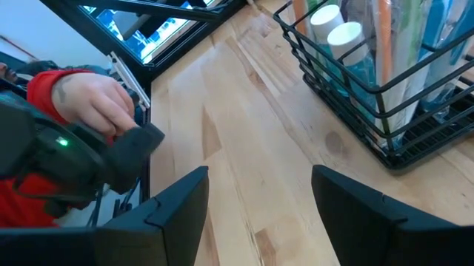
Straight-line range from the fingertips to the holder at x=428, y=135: 13.4 cm.
